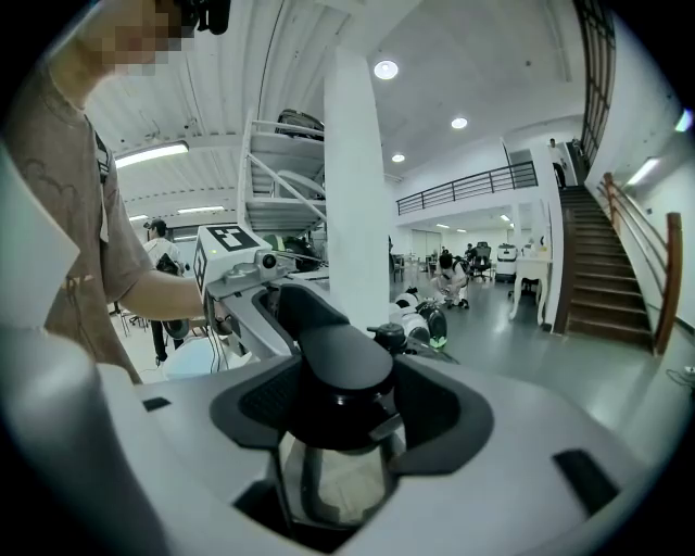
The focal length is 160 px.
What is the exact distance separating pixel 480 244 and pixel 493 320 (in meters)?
3.46

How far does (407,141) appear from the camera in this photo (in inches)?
196.49

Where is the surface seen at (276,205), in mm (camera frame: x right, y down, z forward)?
(-415, -404, 866)

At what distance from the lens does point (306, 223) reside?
1.44 metres

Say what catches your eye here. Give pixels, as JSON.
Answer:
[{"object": "glass lid", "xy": [326, 478]}]

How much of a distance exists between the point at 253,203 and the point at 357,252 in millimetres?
630

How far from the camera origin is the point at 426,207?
20.325ft

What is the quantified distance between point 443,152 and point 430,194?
183.3 cm

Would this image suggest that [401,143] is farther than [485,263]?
Yes

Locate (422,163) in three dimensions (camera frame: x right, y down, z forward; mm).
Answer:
(3283, -4875, 5937)

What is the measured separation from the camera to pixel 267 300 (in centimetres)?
17.4

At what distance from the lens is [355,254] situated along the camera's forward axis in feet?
2.52

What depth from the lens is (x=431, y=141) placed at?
4744mm

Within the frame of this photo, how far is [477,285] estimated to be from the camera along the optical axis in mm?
3619

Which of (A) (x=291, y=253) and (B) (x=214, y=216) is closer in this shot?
(A) (x=291, y=253)

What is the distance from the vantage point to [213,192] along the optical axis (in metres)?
3.14

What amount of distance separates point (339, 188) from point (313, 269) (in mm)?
525

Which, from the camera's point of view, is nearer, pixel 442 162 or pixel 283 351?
pixel 283 351
